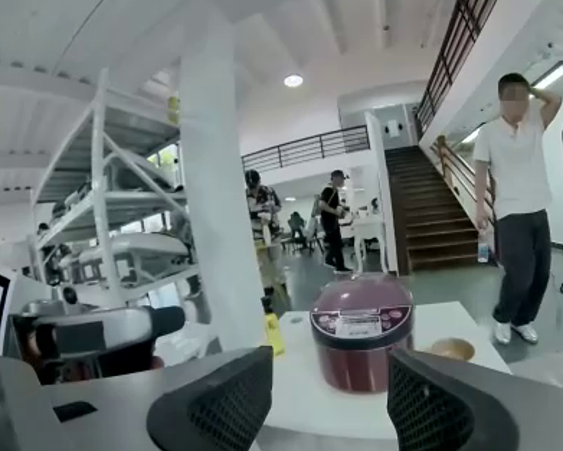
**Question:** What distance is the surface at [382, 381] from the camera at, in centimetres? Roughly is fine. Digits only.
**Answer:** 34

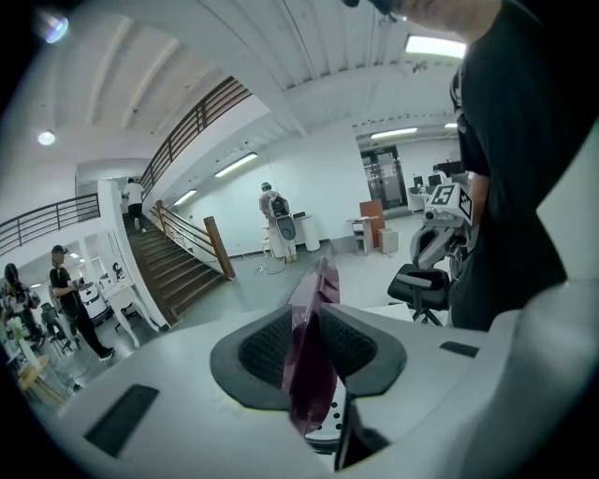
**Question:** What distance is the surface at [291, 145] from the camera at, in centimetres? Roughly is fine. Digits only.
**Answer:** 277

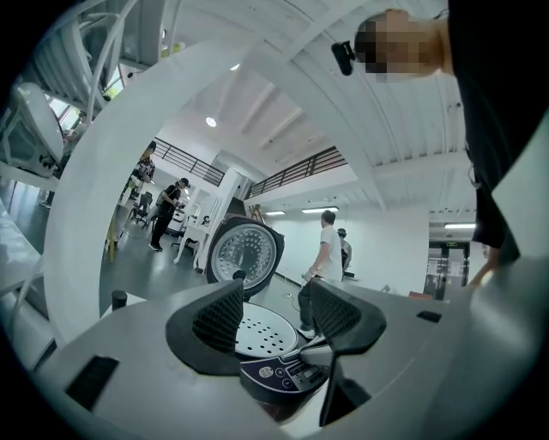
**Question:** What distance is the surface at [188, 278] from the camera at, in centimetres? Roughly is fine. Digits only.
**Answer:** 169

